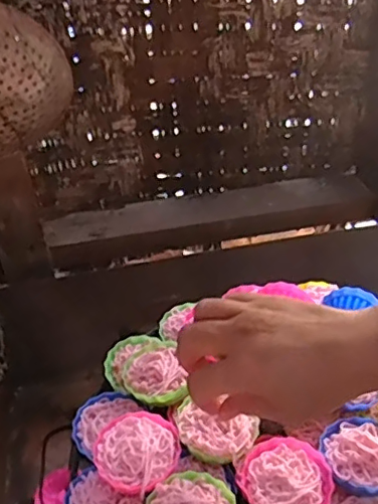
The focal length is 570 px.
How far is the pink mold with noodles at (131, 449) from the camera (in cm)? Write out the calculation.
Endpoints: (93, 453), (181, 453)
Physical size: about 6.5 cm
Size in the image = 181 - 93 = 88 px
Depth = focal length * physical size / size in the image = 570 * 6.5 / 88 = 42.1 cm
